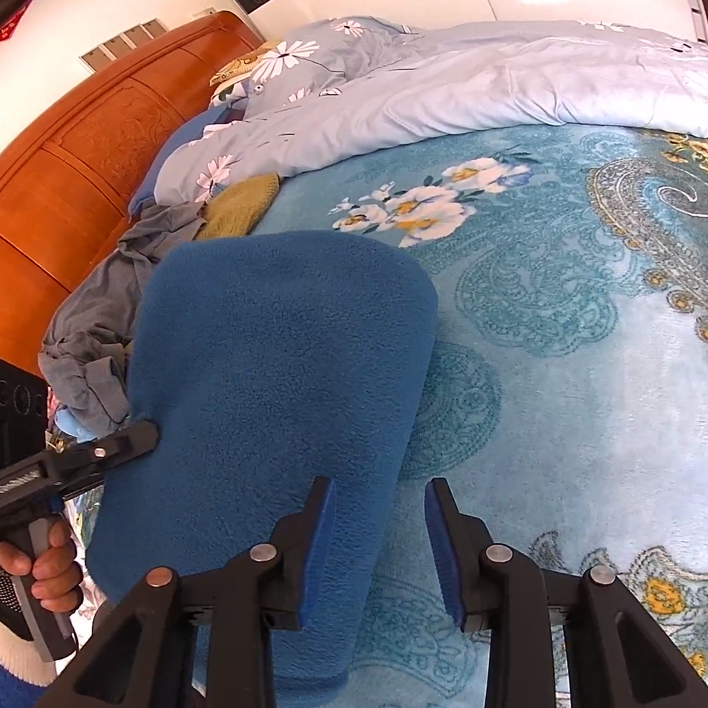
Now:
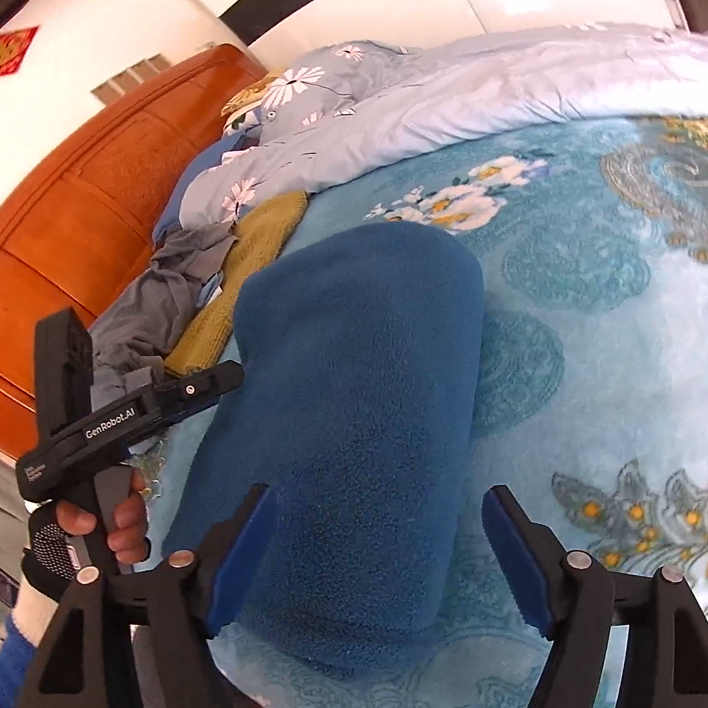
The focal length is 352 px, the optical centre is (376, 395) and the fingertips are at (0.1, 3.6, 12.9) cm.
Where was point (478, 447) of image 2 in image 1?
[397, 491]
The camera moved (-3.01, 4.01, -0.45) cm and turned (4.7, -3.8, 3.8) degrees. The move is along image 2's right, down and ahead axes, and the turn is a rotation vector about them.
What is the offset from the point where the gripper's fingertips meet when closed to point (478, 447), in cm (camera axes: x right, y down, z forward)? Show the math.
Match in image 1: (397, 491)
Lens distortion: small
With the camera's turn undone = (397, 491) rotated by (-4.7, 3.8, -3.8) degrees = (429, 521)
Disparity in y = 521 − 447 = 74 px
Pixels from centre = 521 − 395 = 126 px
Depth = (focal length × move down − pixels from centre × move ahead) ÷ disparity = (352 × 4.01 − 126 × (-0.45)) ÷ 74 = (1411.52 − (-56.7)) ÷ 74 = 1468.22 ÷ 74 = 19.8 cm
Right of the camera ≈ 6.0 cm
Down from the camera ≈ 3.1 cm
From the fingertips = (right, down, depth) − fingertips = (6.0, 3.1, 19.8) − (0.1, 3.6, 12.9) = (5.9, -0.5, 6.9) cm
Between the fingers? no
